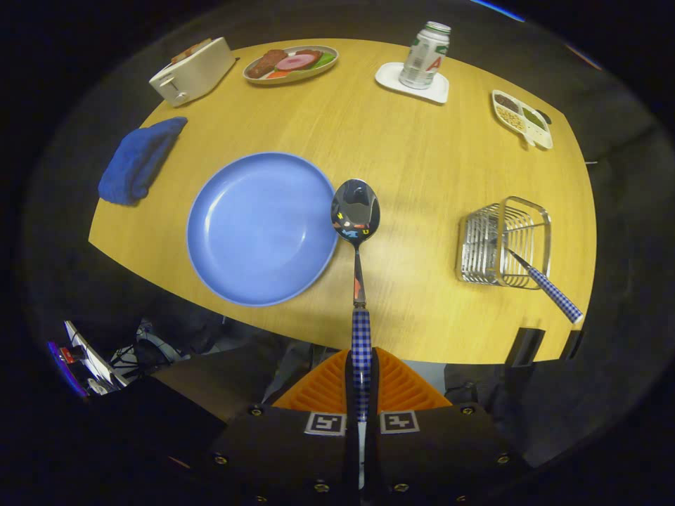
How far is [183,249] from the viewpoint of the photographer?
0.962ft

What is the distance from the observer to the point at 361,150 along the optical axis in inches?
11.81

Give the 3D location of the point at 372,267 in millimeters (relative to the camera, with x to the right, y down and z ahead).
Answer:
(44, 21, 287)

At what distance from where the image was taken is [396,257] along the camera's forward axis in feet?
0.939

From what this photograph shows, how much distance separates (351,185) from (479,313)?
0.262 meters

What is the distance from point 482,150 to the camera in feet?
0.938

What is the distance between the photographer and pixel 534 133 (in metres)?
0.264

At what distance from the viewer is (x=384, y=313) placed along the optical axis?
11.05 inches

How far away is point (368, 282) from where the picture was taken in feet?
0.937

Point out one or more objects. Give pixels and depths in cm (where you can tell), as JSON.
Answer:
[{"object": "divided snack dish", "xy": [521, 119], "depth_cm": 26.8}, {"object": "wooden table", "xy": [415, 169], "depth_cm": 29.3}, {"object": "blue plate", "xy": [240, 232], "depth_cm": 28.4}, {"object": "fork", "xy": [552, 292], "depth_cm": 15.0}, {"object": "blue cloth", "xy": [138, 159]}, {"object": "wire cutlery holder", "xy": [481, 242]}]

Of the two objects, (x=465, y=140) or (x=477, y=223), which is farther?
(x=465, y=140)

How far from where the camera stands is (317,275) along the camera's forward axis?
0.255 meters

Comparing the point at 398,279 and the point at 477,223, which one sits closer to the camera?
the point at 477,223

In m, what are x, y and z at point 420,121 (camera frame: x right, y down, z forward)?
(0.126, -0.248, 0.300)

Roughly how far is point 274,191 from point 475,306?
326 millimetres

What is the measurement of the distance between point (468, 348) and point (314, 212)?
1.000ft

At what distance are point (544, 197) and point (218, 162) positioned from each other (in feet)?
1.794
